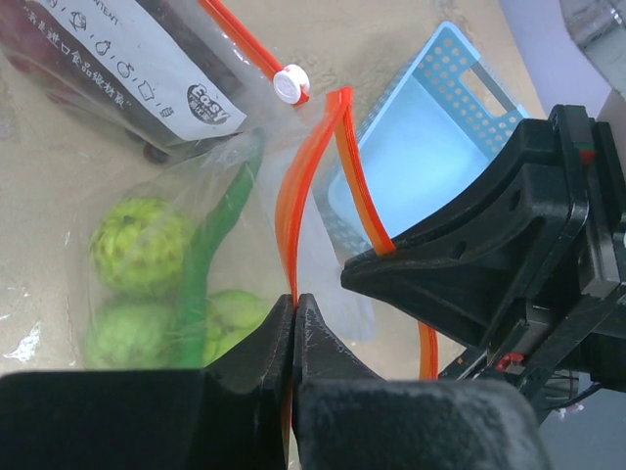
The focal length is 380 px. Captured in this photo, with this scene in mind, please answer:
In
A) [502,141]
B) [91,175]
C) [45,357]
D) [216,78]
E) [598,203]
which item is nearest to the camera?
[598,203]

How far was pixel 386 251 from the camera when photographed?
0.19 m

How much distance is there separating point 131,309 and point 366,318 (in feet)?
0.81

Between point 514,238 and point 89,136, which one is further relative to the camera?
point 89,136

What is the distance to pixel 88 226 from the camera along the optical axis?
1.048 ft

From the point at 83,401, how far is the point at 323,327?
0.08 meters

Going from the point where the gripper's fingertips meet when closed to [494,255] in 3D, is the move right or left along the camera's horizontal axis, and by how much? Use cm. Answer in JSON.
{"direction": "right", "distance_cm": 7.6}

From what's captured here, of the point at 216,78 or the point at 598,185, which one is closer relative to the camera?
the point at 598,185

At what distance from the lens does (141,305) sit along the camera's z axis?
0.899ft

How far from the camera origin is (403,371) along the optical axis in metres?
0.45

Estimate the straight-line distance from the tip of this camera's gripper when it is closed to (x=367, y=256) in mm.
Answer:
66

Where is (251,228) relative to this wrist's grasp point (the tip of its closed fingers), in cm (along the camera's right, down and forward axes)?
(-5.7, -3.4, 22.9)

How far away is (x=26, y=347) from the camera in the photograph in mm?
290

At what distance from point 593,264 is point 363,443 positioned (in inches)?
4.46

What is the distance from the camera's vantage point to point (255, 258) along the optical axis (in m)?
0.38

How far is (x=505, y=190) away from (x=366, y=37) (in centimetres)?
42.8

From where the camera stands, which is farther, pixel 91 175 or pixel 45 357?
pixel 91 175

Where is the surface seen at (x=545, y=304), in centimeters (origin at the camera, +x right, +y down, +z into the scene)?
(8.8, 2.5, 14.6)

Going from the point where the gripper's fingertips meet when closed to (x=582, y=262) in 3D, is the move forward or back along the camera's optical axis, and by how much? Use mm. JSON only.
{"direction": "back", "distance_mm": 30}

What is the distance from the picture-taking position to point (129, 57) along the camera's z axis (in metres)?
0.21

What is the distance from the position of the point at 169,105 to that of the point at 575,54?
2.240 feet

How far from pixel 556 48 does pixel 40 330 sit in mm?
809

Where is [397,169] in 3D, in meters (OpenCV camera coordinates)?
(0.100, -0.086, 0.479)

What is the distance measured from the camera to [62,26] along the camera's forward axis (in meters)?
0.22

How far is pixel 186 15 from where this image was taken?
0.597 feet

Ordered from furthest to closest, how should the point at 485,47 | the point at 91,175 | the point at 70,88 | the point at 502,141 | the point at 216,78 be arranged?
the point at 485,47 > the point at 502,141 > the point at 91,175 > the point at 70,88 > the point at 216,78

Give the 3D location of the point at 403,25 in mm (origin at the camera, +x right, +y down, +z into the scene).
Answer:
(119, -295, 525)
